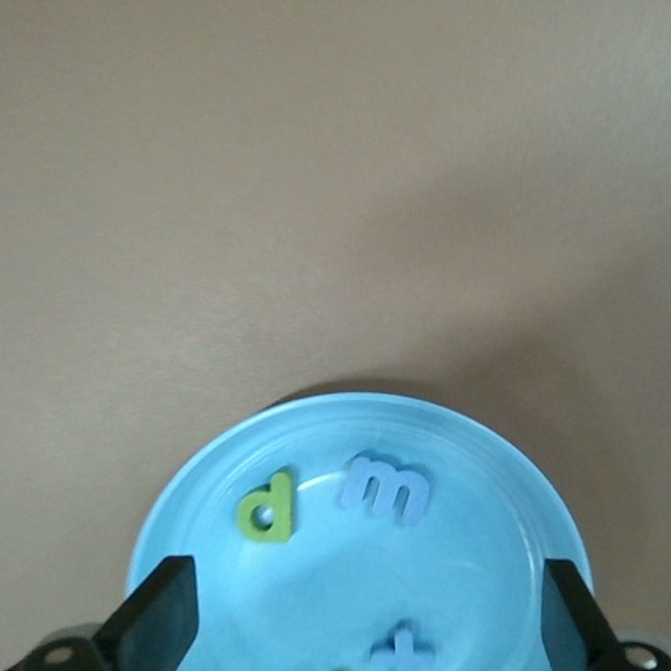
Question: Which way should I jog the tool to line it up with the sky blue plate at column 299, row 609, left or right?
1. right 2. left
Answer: 2.

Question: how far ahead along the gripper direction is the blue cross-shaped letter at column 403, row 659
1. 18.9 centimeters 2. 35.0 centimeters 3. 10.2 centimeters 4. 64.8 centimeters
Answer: 3.

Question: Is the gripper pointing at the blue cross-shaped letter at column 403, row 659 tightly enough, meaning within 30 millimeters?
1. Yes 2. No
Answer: 2.

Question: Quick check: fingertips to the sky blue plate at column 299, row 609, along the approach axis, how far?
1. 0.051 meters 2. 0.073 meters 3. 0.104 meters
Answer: 3.

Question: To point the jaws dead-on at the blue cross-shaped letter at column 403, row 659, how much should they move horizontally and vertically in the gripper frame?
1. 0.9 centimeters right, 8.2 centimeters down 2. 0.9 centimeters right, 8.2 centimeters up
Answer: 1.

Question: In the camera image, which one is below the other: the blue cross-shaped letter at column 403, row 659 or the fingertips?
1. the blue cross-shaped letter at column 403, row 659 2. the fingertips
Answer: 1.

